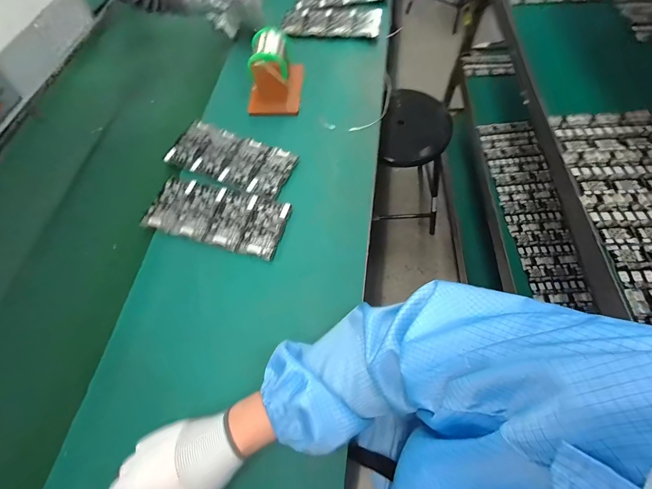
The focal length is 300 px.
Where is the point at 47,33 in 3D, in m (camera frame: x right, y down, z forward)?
(-0.395, -0.300, 0.429)

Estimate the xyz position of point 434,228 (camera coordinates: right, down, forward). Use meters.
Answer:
(0.450, -0.065, 1.256)

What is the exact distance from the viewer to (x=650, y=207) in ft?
1.68

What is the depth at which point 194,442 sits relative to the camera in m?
0.33

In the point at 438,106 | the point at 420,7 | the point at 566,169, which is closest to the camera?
the point at 566,169

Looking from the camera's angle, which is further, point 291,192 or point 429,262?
point 429,262

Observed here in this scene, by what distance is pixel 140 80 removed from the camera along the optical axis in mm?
714

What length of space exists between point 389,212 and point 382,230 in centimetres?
17.2

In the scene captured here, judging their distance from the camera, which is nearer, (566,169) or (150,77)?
(566,169)

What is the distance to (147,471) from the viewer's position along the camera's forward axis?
30.9cm

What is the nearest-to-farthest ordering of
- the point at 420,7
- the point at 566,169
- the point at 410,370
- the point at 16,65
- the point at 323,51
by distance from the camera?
the point at 410,370 → the point at 16,65 → the point at 566,169 → the point at 323,51 → the point at 420,7

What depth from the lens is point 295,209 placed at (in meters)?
0.53

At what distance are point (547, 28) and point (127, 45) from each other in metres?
1.07

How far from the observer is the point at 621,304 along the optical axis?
0.45 m

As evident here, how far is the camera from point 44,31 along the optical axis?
0.42 m

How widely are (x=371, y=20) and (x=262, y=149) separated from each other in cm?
41.7

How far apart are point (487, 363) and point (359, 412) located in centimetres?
17.3

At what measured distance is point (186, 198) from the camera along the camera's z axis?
19.86 inches

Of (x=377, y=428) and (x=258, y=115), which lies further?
(x=258, y=115)

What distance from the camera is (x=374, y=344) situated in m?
0.34

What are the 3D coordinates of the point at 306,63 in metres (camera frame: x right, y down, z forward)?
(-0.040, -0.381, 0.636)

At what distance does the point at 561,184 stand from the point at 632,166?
124mm

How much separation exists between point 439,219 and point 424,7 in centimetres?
140.1
